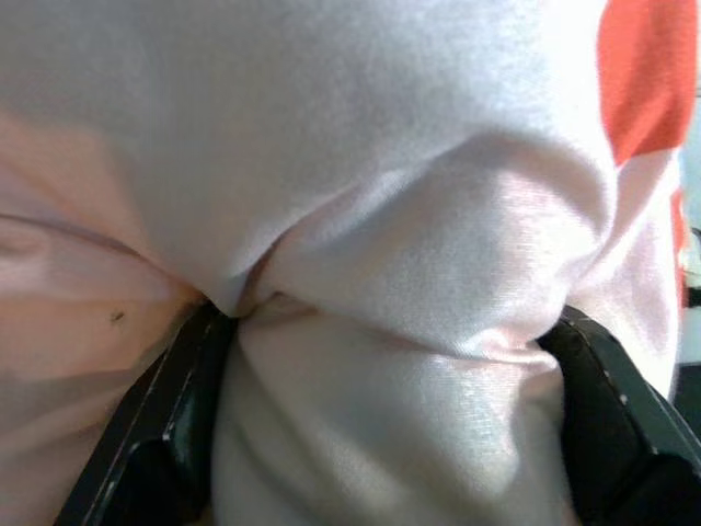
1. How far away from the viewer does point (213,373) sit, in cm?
7.9 cm, roughly.
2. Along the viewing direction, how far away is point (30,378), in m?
That's 0.077 m.
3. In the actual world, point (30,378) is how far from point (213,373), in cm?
Roughly 3.1 cm.
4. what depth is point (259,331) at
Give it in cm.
Roughly 7.7 cm.
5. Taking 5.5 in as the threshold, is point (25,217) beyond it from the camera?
No.
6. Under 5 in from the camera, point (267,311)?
Yes.
